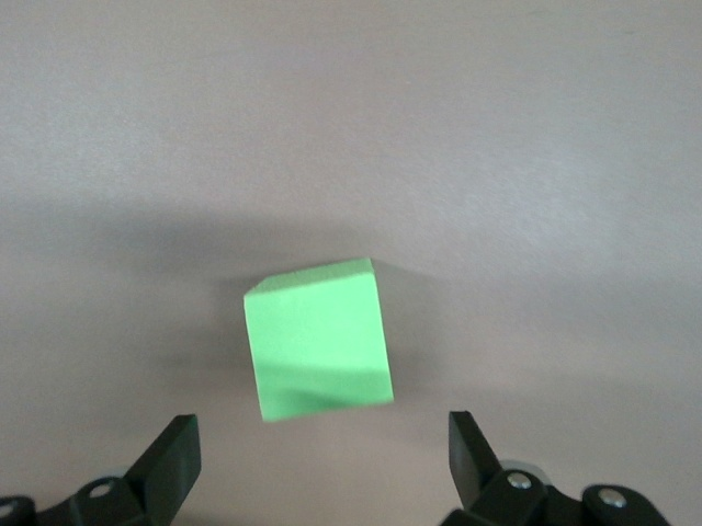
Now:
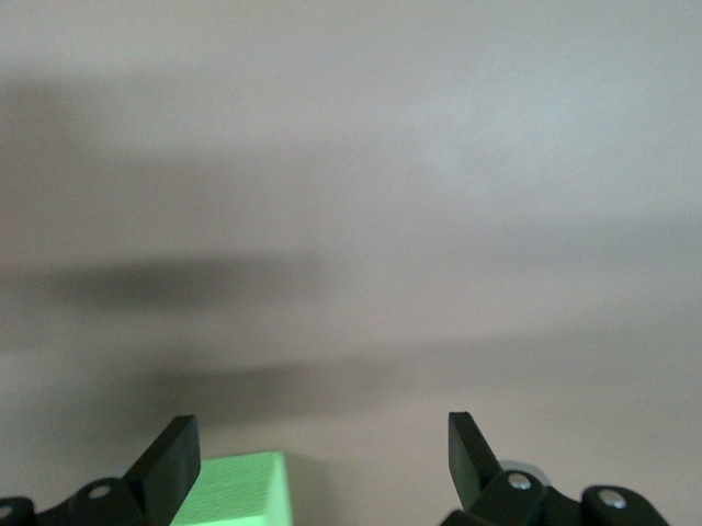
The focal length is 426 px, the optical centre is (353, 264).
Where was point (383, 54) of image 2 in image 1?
[194, 210]
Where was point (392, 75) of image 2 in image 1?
[199, 231]
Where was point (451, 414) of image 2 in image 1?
on the gripper
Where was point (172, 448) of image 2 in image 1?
on the gripper
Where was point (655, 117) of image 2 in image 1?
[459, 331]
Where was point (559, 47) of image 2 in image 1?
[373, 242]
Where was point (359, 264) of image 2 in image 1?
[136, 404]
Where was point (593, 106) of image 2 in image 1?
[398, 306]
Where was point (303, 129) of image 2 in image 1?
[103, 264]
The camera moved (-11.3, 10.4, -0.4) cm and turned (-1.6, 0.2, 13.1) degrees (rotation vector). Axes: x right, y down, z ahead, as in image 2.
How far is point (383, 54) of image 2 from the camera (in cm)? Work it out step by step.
In image 1: (194, 210)
Lens distortion: small
With the camera's turn undone = (194, 210) rotated by (1.6, -0.2, -13.1) degrees = (182, 236)
Disparity in x = 182 - 383 = -201 px
Pixels from centre = 182 - 353 = -171 px
Depth = (focal length × move right - pixels from centre × move ahead) / disparity = (426 × (-11.3) - (-171) × (-0.4)) / (-201) = (-4813.8 - 68.4) / (-201) = -4882.2 / (-201) = 24.3 cm
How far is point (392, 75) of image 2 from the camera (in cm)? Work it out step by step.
In image 1: (199, 231)
Lens distortion: small
With the camera's turn undone = (199, 231) rotated by (1.6, -0.2, -13.1) degrees = (192, 255)
Disparity in x = 192 - 392 = -200 px
Pixels from centre = 192 - 353 = -161 px
Depth = (focal length × move right - pixels from centre × move ahead) / disparity = (426 × (-11.3) - (-161) × (-0.4)) / (-200) = (-4813.8 - 64.4) / (-200) = -4878.2 / (-200) = 24.4 cm
